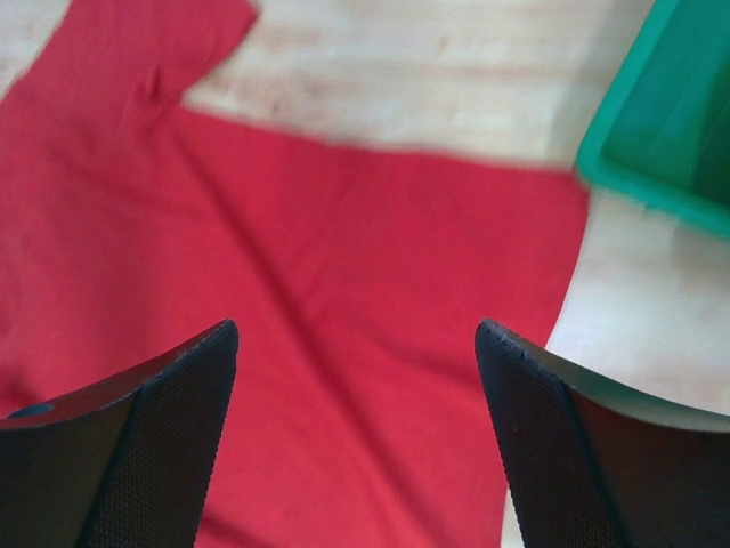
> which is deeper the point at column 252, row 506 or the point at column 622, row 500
the point at column 252, row 506
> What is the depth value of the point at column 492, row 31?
about 0.322 meters
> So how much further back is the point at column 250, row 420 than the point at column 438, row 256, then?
about 0.056 meters
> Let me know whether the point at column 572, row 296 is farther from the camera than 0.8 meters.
no
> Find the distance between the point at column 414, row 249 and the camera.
about 0.349 meters
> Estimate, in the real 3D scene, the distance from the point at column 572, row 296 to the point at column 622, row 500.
about 0.283 meters
